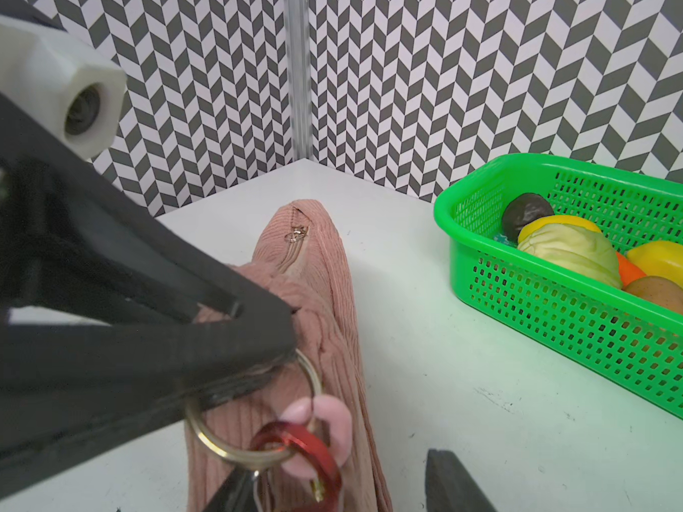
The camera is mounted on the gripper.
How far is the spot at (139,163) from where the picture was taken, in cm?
In camera coordinates, the spot at (139,163) has a depth of 49.8 cm.
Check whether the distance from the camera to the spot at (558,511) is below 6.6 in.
no
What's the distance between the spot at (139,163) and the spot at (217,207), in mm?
The distance from the spot at (139,163) to the spot at (217,207) is 130 mm.
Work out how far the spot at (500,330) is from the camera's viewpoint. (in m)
Measured from the camera, the spot at (500,330) is 0.354 m away.
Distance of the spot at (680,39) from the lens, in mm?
Seen from the camera, the spot at (680,39) lies at a depth of 375 mm.
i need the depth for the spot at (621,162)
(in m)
The camera sees the spot at (621,162) at a depth of 0.432 m.
